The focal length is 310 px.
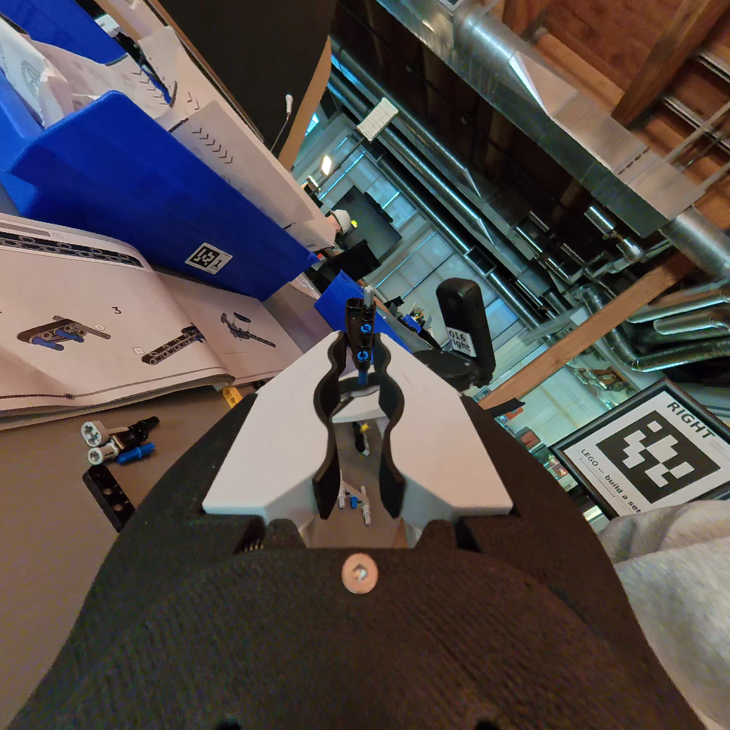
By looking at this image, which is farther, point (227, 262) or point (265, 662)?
point (227, 262)

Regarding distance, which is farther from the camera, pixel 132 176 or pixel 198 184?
pixel 198 184

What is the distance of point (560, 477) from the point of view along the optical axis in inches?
165.33

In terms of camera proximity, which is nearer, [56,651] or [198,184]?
[56,651]

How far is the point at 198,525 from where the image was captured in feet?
0.199

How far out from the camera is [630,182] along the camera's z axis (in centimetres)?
213.9

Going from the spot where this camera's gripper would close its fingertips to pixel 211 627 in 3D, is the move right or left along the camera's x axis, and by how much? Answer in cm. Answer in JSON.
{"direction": "left", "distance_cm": 2.2}

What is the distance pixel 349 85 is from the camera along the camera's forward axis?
498.8 centimetres

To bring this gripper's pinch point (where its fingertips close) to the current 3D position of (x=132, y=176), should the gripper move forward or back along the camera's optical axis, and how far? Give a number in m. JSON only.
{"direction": "forward", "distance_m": 0.052}

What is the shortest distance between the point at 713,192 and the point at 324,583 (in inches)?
154.94

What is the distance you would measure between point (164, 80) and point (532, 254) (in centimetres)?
522.6

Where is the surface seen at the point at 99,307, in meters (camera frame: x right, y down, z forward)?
(-0.150, -0.033, 0.173)

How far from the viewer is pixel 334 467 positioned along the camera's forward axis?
0.246ft

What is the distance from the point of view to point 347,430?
1.208ft

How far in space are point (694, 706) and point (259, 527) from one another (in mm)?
289

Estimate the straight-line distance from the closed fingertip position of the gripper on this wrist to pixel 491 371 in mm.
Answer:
225

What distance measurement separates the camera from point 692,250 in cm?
213.8

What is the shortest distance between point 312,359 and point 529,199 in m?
5.164

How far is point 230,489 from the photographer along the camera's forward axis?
67 millimetres

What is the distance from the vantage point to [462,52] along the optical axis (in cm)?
250.6

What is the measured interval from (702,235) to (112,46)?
3.132m

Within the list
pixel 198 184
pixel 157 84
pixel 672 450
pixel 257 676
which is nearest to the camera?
pixel 257 676

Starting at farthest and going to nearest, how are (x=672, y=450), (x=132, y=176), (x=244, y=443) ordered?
(x=672, y=450) → (x=132, y=176) → (x=244, y=443)

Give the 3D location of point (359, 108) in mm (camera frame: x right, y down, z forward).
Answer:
(-96, -4162, 4963)

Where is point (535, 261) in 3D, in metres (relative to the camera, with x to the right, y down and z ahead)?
(2.737, -1.653, 4.905)

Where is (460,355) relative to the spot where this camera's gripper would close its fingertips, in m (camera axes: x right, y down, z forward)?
(0.104, 0.004, 0.181)

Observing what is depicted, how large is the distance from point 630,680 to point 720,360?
457.0 centimetres
